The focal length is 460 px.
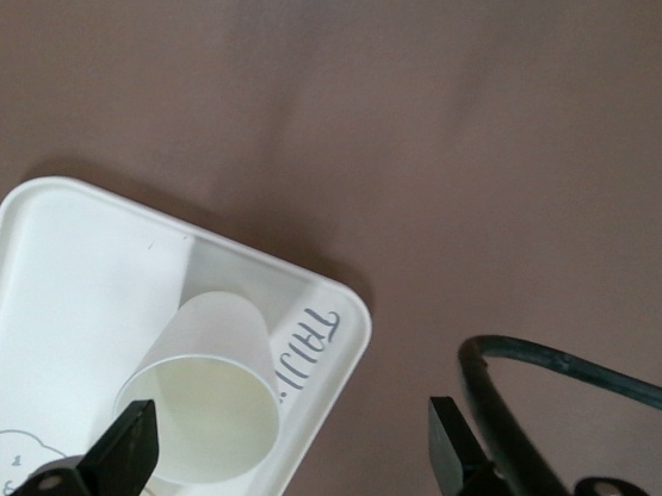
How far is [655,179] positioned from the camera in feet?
0.928

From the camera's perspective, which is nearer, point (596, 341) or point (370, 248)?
point (370, 248)

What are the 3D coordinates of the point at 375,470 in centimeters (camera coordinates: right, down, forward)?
(3.3, 16.6, 34.7)

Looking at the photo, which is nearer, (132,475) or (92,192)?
(132,475)

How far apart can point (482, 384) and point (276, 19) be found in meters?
0.200

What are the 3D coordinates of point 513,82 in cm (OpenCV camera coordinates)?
(10.1, -9.1, 25.4)

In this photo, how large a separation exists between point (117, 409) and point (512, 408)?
26.8 cm

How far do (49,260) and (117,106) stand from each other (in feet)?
0.317

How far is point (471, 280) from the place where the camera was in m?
0.296

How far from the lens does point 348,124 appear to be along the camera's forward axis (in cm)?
25.3

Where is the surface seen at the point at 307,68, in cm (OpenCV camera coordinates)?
(-1.3, -9.5, 24.0)

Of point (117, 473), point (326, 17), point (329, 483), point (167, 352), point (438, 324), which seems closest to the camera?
point (117, 473)

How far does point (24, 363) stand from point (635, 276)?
395mm

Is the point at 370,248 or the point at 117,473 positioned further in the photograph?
the point at 370,248

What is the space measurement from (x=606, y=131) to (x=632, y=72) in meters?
0.034

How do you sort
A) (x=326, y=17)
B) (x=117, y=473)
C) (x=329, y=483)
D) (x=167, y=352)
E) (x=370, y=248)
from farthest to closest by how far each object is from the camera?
(x=329, y=483) → (x=370, y=248) → (x=326, y=17) → (x=167, y=352) → (x=117, y=473)

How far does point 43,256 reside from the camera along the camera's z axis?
257 mm

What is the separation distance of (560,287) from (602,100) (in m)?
0.118

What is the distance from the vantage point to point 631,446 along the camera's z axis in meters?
0.363

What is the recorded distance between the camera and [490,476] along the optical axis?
0.104m

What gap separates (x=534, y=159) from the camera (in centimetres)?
27.1

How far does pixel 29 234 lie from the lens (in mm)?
251

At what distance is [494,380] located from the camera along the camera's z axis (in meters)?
0.326
